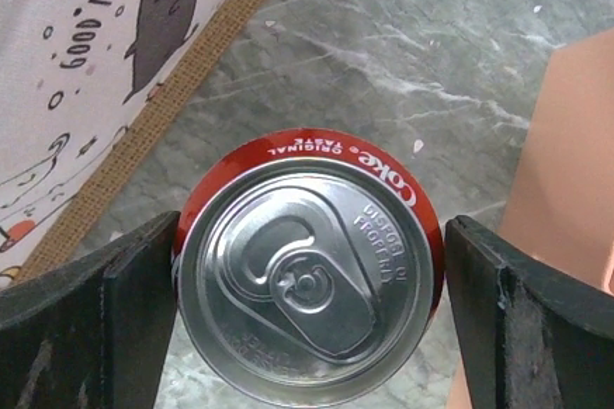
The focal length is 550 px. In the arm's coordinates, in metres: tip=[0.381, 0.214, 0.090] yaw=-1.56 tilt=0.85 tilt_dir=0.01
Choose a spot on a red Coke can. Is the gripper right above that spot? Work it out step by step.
Red Coke can: at (309, 267)
Going straight down, the gripper lands at: (325, 220)
Error right in the image ≈ -0.003 m
Error up in the image ≈ -0.005 m
Image right, in the arm's axes = (cos(yaw), sin(yaw)) = (cos(-1.56), sin(-1.56)) = (0.011, -1.000)
Image up, in the arm's axes = (-sin(yaw), cos(yaw)) = (1.000, 0.011)
Move = error right × image right + error up × image up = -0.003 × (0.011, -1.000) + (-0.005) × (1.000, 0.011) = (-0.005, 0.003) m
Goal = tip + move = (0.381, 0.214) + (-0.005, 0.003) = (0.376, 0.217) m
Distance to move = √((-0.005)² + 0.003²) = 0.006 m
Lined up (within 0.02 m)? 0.006 < 0.02, so yes
